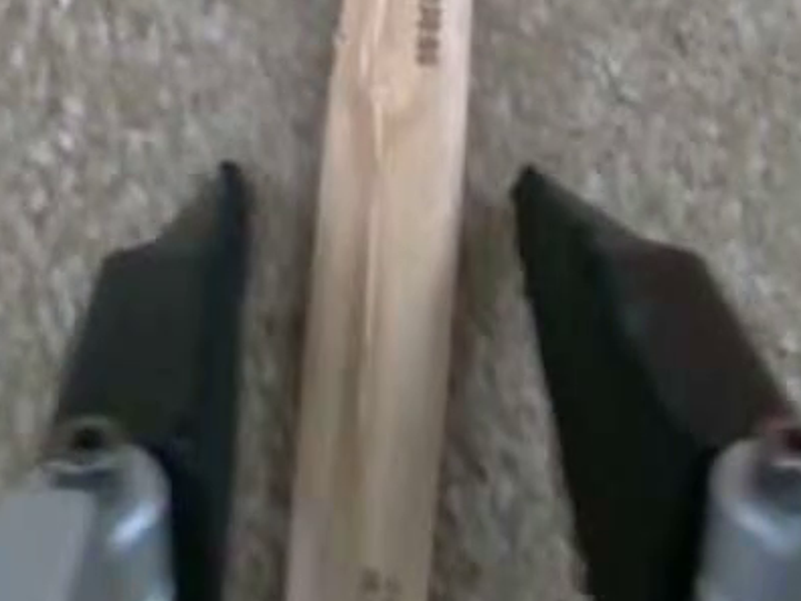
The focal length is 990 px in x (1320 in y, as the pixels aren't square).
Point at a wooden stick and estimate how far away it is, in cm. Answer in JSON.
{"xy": [399, 86], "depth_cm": 12.8}
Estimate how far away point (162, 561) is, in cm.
8.3
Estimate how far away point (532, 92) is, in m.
0.142
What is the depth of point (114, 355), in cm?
9.3
